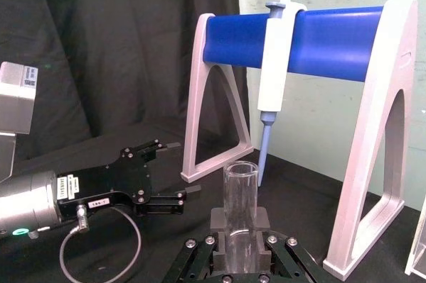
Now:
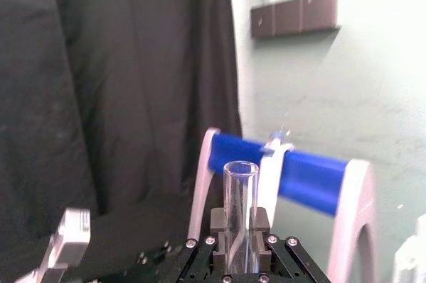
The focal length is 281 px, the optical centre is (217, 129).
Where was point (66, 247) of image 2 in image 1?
[0, 101]
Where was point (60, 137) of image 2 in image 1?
[33, 45]
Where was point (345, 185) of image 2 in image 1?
[381, 32]
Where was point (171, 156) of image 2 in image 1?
[165, 73]
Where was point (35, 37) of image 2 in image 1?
out of view
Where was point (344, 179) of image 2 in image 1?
[380, 24]
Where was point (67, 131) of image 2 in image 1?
[41, 37]
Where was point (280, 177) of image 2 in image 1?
[290, 49]
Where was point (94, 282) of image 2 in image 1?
[70, 175]
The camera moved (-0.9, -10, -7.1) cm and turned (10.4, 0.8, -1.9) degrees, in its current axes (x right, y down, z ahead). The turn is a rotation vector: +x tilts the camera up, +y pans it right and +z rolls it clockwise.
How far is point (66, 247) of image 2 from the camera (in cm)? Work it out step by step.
Same point in image 1: (0, 101)
Lens distortion: small
Without the rotation = (0, 101) rotated by (-10.4, -0.8, 1.9) degrees = (-5, 145)
Disparity in y = 145 - 247 = -102 px
Pixels from centre = 145 - 129 = 16 px
Depth = (focal length · move down - pixels from centre · move ahead) / disparity = (281 · (-10) - 16 · (-7.1)) / (-102) = (-2810 - (-113.6)) / (-102) = -2696.4 / (-102) = 26.4 cm
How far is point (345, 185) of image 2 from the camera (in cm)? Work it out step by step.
Same point in image 1: (381, 32)
Lens distortion: small
Without the rotation = (381, 32) rotated by (-10.4, -0.8, 1.9) degrees = (371, 92)
Disparity in y = 92 - 185 = -93 px
Pixels from centre = 92 - 129 = -37 px
Depth = (focal length · move down - pixels from centre · move ahead) / disparity = (281 · (-10) - (-37) · (-7.1)) / (-93) = (-2810 - 262.7) / (-93) = -3072.7 / (-93) = 33.0 cm
